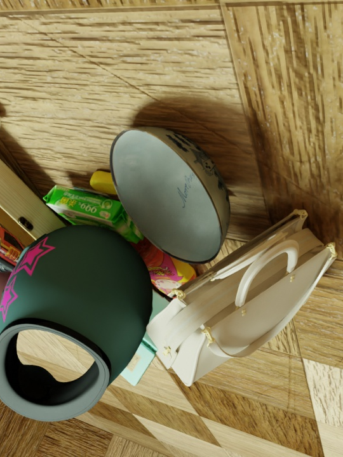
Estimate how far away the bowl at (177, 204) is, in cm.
57.4
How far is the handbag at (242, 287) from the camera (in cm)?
58.4
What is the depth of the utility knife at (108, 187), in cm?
65.9
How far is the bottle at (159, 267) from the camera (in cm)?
80.2
